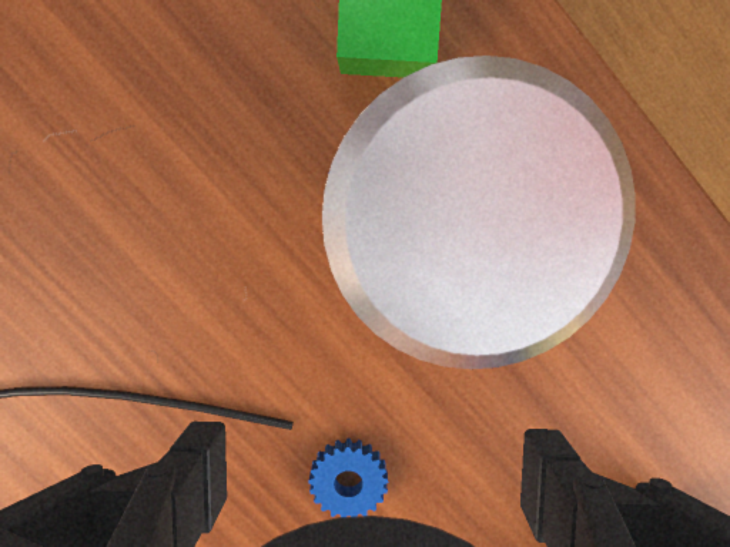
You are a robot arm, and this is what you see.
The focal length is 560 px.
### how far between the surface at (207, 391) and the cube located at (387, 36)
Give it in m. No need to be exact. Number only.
0.16

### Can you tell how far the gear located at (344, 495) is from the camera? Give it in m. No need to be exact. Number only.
0.24

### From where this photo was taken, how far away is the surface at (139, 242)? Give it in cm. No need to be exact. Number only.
23

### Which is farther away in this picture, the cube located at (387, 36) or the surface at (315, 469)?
surface at (315, 469)

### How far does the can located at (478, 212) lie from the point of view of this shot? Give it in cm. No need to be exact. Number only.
9

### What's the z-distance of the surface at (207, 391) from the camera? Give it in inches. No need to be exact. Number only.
9

